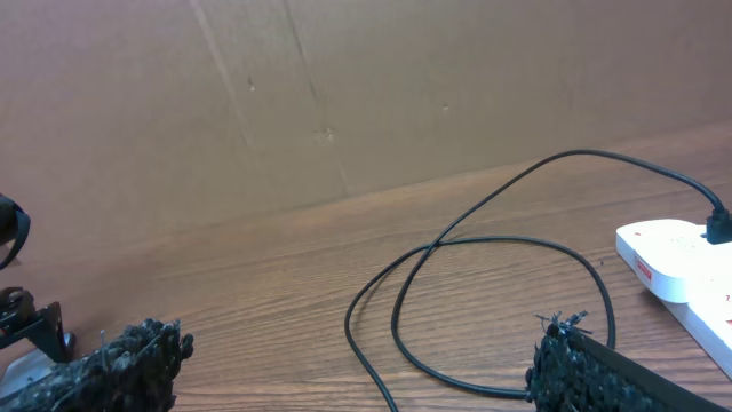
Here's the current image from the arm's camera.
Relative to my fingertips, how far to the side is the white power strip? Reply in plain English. The arm's lateral step to align the jaws with the white power strip is 226 millimetres right.
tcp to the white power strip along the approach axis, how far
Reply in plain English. Looking down the gripper's axis, the fingertips are behind the white power strip by 151 millimetres.
